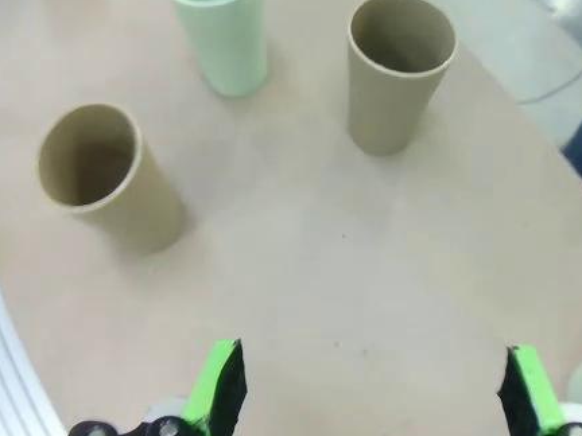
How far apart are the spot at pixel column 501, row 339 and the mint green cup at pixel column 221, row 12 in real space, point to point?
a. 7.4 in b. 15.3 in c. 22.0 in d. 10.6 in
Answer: b.
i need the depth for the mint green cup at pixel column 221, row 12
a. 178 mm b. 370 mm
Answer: b.
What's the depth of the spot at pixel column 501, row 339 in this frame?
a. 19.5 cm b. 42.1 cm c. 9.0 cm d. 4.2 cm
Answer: b.
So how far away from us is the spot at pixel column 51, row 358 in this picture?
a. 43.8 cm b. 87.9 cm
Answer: a.
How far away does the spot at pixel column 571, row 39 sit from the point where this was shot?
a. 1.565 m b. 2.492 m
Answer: a.
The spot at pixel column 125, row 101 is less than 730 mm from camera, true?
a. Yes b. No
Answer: a.
